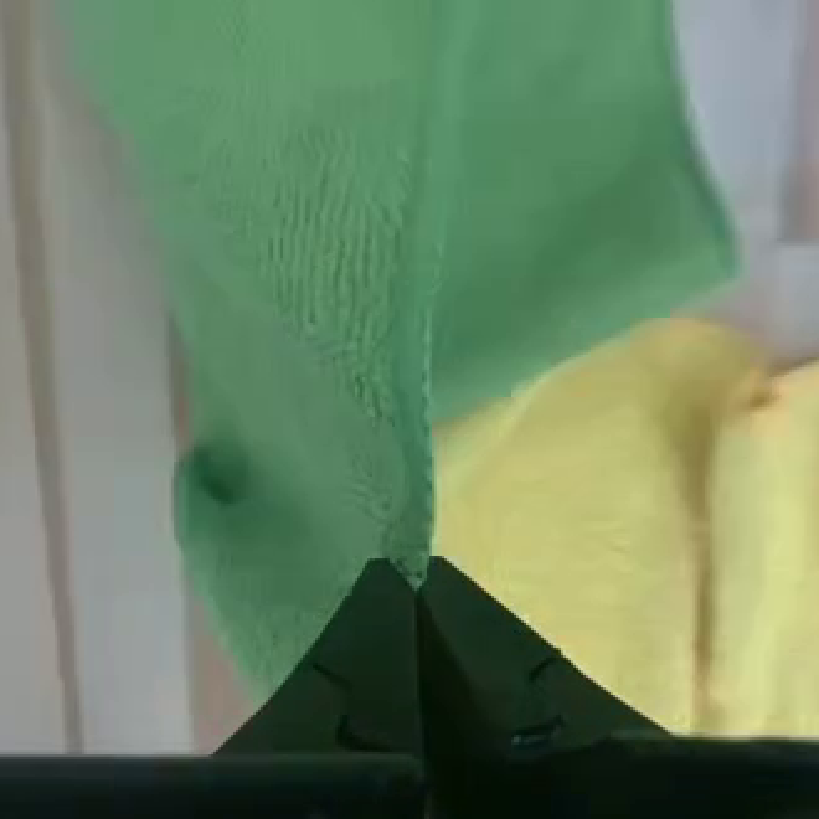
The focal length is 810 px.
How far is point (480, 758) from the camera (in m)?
0.07
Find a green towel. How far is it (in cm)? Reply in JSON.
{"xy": [475, 212], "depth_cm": 22.0}
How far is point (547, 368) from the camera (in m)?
0.23
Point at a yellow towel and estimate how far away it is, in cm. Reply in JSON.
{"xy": [778, 544], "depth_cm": 24.3}
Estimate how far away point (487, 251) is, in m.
0.22
